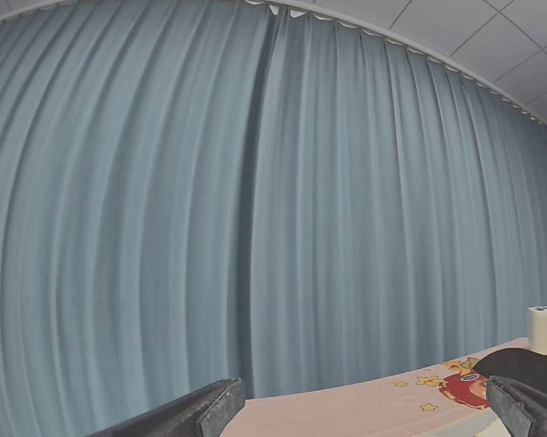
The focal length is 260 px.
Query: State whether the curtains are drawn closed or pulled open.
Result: The curtains are drawn closed.
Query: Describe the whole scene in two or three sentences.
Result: Tall, pleated curtains hang from a curved-looking track below a paneled white ceiling and fill most of the view. Along the bottom is a pale pink surface with a red cartoon design and yellow stars, with a black object and a cream cylindrical object at the right edge. Two dark gripper fingers reach in from the bottom of the frame.
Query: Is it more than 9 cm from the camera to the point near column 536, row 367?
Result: Yes
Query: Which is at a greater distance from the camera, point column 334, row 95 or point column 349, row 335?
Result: Point column 334, row 95
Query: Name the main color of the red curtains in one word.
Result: Blue
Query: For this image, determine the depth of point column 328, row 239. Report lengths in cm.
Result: 124.0 cm
